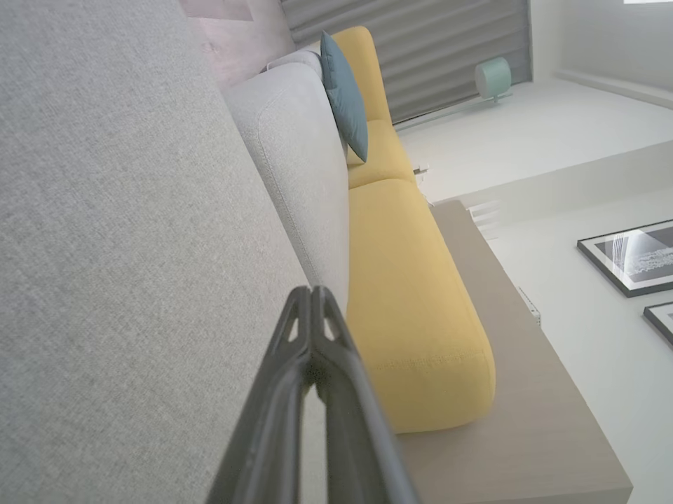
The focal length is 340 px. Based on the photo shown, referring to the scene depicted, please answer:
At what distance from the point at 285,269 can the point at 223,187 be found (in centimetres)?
13.5

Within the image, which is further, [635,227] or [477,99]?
[477,99]

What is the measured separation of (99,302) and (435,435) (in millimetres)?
993

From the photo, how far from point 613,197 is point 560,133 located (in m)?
0.561

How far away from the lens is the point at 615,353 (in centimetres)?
127.2

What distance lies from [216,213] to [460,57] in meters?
3.859

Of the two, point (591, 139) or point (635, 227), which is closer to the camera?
point (635, 227)

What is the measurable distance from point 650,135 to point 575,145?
34.6 centimetres

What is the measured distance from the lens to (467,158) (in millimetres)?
2412

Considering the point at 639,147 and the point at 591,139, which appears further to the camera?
the point at 591,139

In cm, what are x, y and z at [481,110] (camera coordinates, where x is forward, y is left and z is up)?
(316.9, -128.4, 125.2)

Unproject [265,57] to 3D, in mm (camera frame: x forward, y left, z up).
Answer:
(2095, 435, 1188)

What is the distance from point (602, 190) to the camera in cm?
198.3

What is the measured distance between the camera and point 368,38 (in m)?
2.671

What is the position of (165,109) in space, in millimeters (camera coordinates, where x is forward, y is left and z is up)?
(246, 126, 106)

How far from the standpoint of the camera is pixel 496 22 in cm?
326.8

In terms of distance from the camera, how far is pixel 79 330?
14.0 cm

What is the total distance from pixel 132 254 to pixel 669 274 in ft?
6.406

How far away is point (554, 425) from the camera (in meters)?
0.879

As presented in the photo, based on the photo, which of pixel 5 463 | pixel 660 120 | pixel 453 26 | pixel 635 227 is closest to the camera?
pixel 5 463

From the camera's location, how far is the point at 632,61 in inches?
98.78

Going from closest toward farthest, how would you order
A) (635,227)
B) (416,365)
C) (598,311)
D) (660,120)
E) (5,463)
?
(5,463) → (416,365) → (598,311) → (635,227) → (660,120)

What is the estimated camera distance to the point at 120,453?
0.476 ft
